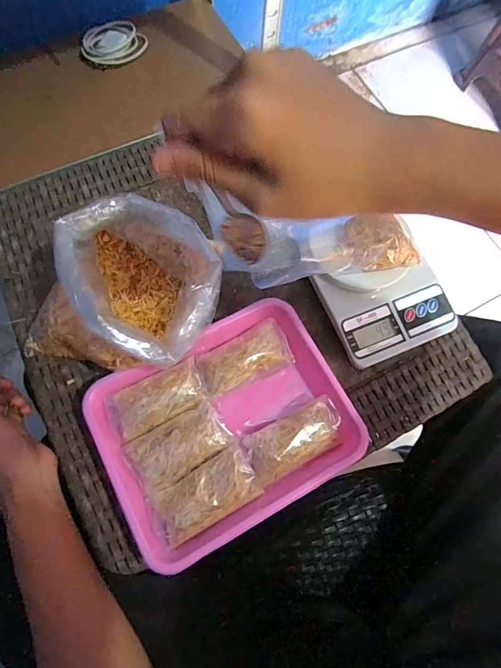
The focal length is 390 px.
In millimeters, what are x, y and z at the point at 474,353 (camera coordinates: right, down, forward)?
(245, 22, 429)

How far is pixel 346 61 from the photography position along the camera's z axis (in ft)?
3.75

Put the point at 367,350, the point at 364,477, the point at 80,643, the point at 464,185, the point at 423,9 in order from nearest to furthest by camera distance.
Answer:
the point at 464,185 → the point at 80,643 → the point at 367,350 → the point at 364,477 → the point at 423,9

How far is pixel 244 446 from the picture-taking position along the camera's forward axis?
365 millimetres

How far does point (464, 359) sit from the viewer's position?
0.43 meters

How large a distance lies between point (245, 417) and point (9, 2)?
818mm

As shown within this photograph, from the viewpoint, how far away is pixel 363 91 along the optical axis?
3.711ft

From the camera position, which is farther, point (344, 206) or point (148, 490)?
point (148, 490)

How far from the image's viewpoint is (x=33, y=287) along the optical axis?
42.6 cm

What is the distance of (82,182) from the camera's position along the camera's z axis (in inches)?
18.67

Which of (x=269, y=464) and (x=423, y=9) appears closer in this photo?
(x=269, y=464)

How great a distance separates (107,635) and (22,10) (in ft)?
3.06

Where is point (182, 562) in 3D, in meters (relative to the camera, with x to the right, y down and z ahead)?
(-0.057, 0.189, 0.325)

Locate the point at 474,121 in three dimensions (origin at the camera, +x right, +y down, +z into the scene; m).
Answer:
(0.649, -0.615, 1.134)

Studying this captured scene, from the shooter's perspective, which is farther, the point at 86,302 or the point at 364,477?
the point at 364,477

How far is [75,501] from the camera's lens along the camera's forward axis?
0.36 metres

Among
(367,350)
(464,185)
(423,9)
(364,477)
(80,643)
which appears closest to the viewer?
(464,185)

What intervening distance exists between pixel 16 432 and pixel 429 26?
1.61m

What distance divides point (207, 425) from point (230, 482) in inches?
2.10

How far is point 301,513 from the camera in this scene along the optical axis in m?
0.49

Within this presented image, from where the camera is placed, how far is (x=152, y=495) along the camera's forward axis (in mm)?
349

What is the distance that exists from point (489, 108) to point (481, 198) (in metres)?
1.23

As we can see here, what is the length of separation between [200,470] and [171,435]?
41mm
